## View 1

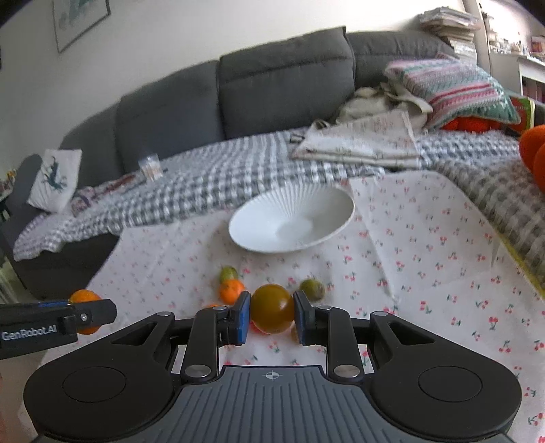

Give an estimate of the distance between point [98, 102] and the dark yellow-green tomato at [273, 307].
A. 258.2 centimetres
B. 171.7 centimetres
B
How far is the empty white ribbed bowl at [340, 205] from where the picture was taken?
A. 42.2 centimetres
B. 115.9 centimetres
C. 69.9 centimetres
A
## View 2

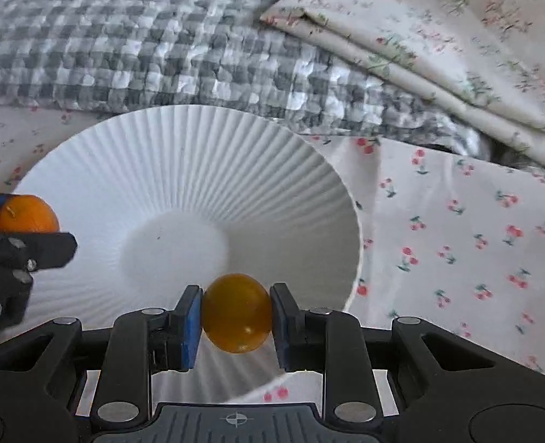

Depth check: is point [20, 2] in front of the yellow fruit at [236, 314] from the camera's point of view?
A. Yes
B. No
B
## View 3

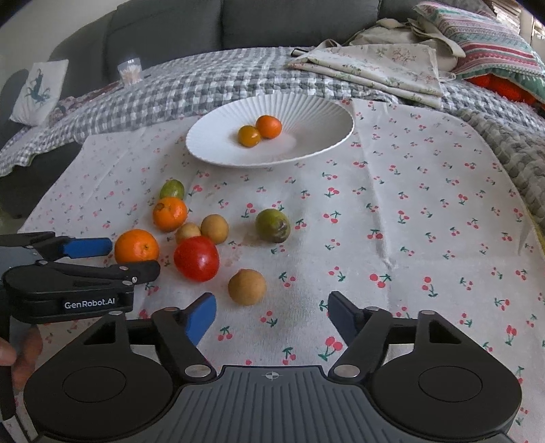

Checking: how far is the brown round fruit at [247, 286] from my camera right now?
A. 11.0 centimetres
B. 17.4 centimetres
B
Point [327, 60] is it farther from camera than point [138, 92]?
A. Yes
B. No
B
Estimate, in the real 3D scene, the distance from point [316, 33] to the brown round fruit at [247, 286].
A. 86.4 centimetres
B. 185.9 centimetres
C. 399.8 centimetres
A
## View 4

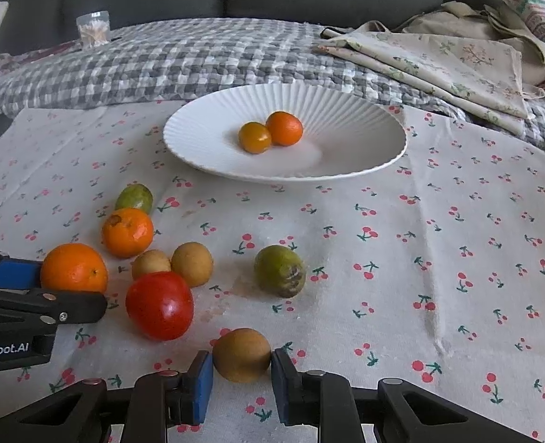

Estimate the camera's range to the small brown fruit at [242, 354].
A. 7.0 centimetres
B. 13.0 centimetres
B
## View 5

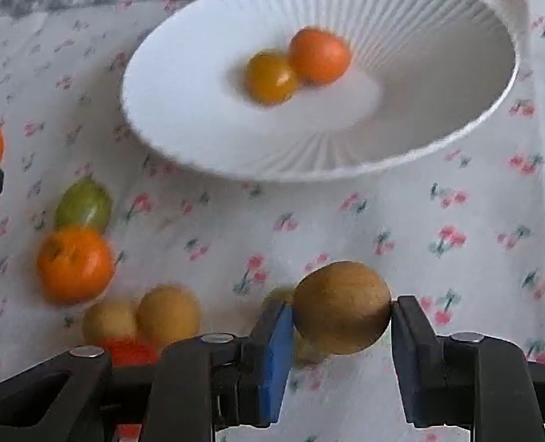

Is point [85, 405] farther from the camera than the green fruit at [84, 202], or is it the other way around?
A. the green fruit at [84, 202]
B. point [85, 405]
A
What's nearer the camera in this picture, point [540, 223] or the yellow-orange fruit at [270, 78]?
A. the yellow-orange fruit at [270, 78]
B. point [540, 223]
B
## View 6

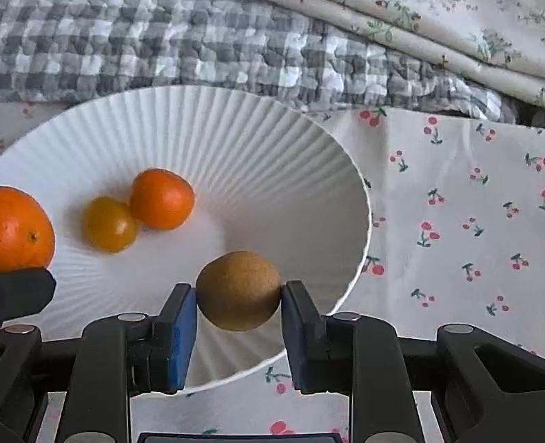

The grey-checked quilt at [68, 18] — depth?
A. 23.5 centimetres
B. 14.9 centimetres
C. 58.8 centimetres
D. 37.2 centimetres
D
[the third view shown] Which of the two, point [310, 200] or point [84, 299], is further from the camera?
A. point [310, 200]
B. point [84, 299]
A
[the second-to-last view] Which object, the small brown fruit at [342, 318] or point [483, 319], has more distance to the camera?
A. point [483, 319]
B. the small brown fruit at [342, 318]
A
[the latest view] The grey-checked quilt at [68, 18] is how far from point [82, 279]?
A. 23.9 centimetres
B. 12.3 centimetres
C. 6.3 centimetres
A
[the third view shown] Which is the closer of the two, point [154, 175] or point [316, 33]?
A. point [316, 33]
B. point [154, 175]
B
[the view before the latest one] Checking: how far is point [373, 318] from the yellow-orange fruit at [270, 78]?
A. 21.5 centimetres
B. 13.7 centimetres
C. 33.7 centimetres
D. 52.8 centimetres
A
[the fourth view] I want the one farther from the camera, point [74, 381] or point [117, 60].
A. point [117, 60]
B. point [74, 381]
A
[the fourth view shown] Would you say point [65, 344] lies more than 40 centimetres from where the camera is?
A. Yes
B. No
B
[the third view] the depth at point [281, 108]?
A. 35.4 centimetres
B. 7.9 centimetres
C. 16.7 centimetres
A
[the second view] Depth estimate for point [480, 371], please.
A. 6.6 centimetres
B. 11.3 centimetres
A
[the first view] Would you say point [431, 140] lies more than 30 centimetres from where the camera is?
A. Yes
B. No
A
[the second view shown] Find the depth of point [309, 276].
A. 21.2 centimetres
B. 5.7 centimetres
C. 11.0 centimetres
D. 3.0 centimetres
A
